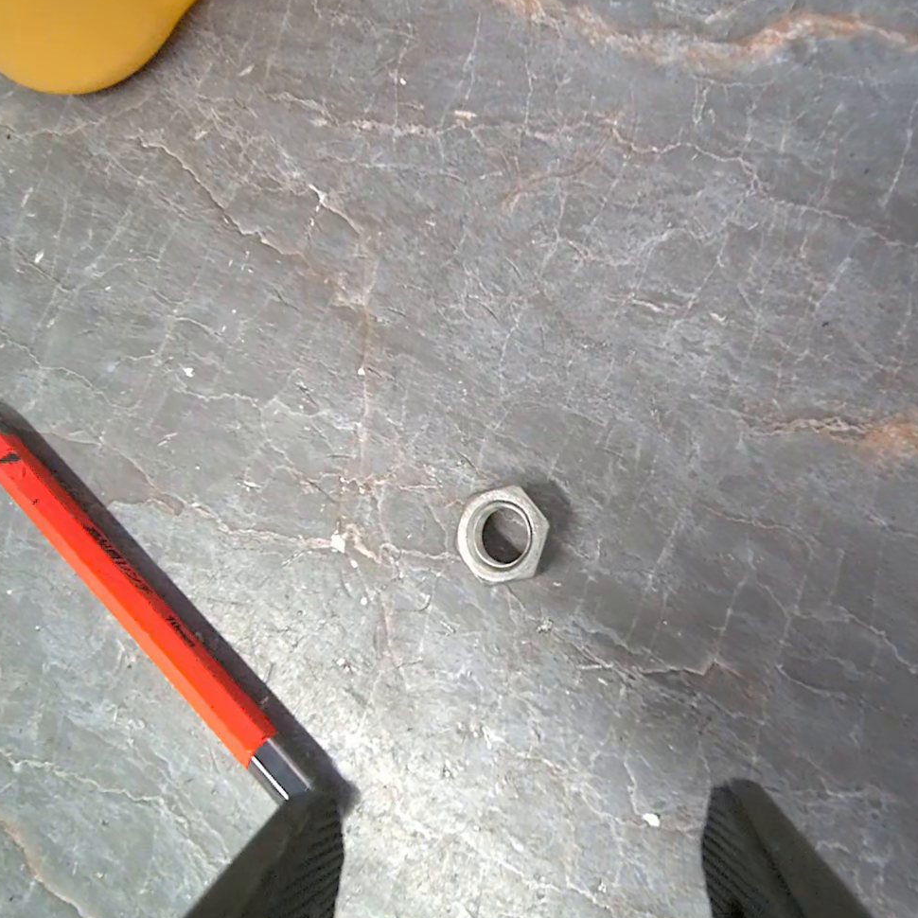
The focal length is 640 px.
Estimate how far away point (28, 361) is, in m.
0.21
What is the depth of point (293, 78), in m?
0.21
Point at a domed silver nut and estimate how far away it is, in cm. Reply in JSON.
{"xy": [501, 537], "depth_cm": 17.9}
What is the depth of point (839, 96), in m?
0.18
